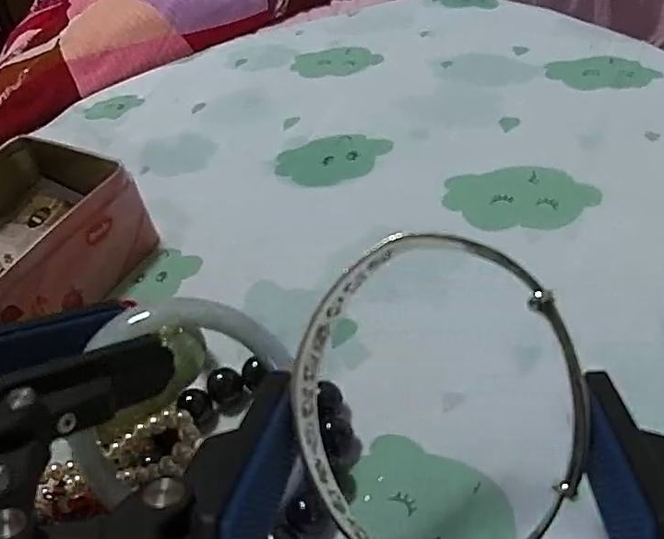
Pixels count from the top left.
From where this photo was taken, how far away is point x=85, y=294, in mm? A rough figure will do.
It's roughly 255 mm from the lens.

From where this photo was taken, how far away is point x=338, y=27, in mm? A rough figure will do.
It's roughly 420 mm from the lens.

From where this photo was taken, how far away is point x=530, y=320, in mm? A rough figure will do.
It's roughly 190 mm from the lens.

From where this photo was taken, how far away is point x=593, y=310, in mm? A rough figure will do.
It's roughly 183 mm from the lens.

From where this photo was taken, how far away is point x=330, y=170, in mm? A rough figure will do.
It's roughly 289 mm from the lens.

